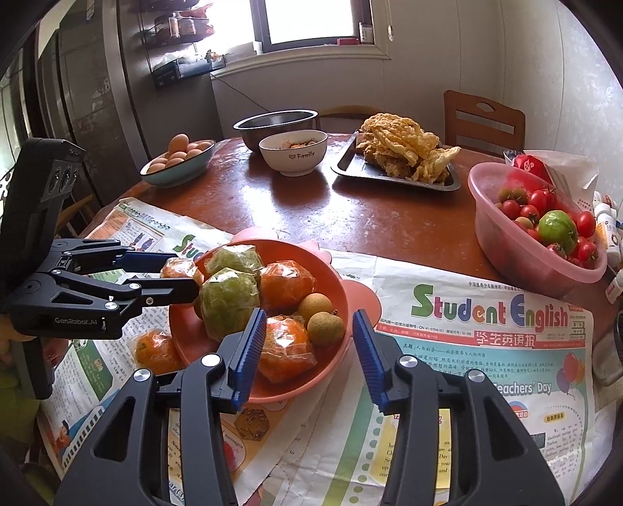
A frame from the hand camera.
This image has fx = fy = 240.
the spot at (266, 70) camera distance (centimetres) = 91.0
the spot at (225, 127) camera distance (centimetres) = 112.7
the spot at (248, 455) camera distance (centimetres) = 11.2
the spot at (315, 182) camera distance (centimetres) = 35.9
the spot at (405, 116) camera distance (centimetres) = 95.3
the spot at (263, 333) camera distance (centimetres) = 11.4
